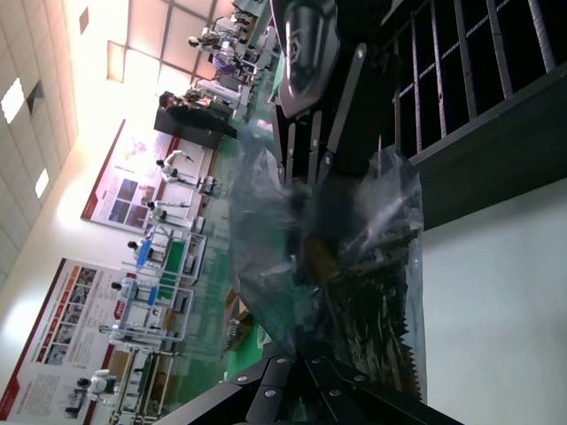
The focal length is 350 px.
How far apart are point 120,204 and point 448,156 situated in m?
8.385

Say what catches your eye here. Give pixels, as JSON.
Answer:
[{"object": "bag", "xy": [345, 249]}]

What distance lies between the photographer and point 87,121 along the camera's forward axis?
8158mm

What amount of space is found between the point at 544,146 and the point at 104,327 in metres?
7.767

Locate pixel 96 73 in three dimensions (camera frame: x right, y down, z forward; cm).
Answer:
(-434.5, -321.8, 808.6)

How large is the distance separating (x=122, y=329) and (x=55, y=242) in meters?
2.484

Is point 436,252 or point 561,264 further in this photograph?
point 436,252

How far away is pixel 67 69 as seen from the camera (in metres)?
6.669

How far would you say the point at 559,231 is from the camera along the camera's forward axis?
0.378m

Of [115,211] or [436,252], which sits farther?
[115,211]

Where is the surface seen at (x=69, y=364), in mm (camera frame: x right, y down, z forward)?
(-4016, 2916, 6525)

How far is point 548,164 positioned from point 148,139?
29.931 feet

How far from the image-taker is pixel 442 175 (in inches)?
16.46

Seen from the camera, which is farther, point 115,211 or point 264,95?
point 115,211

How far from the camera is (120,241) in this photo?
7586 millimetres

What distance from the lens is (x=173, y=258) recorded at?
6.695 metres

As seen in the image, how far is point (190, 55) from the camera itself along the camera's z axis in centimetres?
832.2

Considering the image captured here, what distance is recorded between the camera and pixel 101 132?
8210mm
